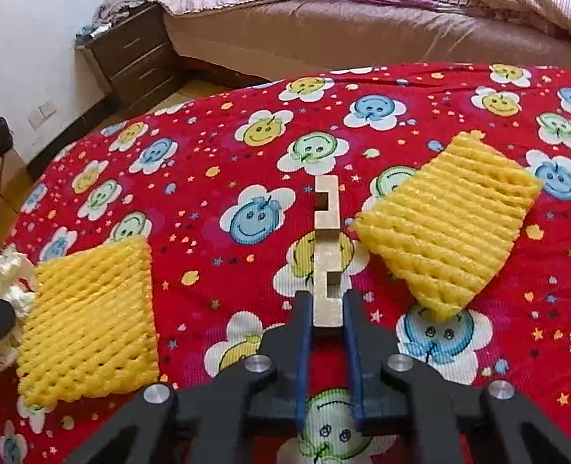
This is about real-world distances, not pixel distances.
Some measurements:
- spatial distance point 283,399 to point 473,429: 4.8 cm
- nearer to lens (point 557,197 / point 473,429): Point 473,429
- point 188,203 depth estimate: 18.7 cm
- point 188,203–point 258,70 distance: 111.4 cm
- camera-to-point 215,299 distance: 14.3 cm
- true distance point 101,179 to point 215,299: 16.5 cm
- point 258,70 camera range: 113.6 cm
- point 283,399 observed depth: 7.4 cm
